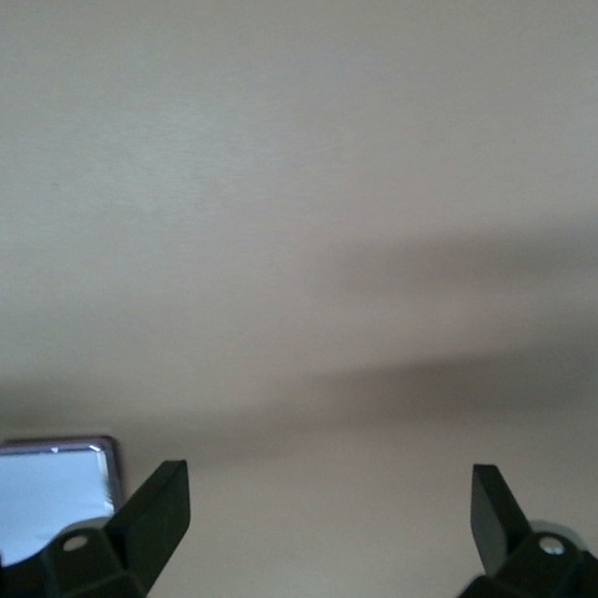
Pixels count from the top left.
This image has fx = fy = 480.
Q: How much more forward travel do the fingers need to be level with the phone?
A: 12.0 centimetres
Q: Sideways, where's the phone compared to the fingertips?
A: left: 18.4 centimetres
Q: From the wrist camera's point of view, how high or low is the phone relative to the gripper's aim?
A: down: 6.6 centimetres
